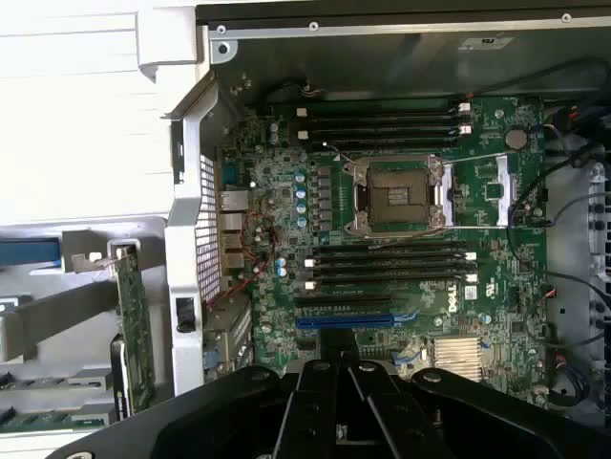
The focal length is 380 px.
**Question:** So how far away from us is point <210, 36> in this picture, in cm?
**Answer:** About 20.6 cm

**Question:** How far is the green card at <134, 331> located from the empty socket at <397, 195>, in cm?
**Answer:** About 26.4 cm

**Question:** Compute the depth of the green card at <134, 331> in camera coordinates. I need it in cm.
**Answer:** About 31.9 cm

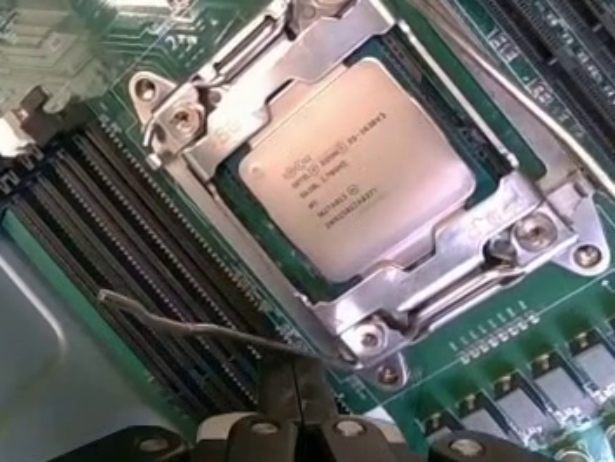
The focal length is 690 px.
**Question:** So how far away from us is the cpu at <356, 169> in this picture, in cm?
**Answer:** About 15.8 cm

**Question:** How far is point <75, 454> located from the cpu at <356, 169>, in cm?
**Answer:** About 8.7 cm

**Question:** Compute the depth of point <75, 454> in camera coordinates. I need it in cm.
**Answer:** About 10.0 cm

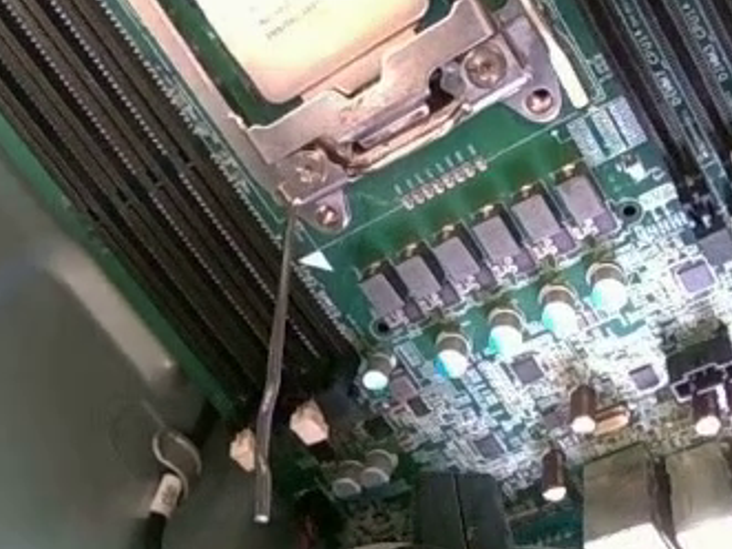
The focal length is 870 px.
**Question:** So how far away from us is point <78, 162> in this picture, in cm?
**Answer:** About 21.5 cm

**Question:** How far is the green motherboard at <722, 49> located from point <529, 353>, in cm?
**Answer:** About 8.5 cm

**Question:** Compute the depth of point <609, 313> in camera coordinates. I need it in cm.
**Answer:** About 20.6 cm

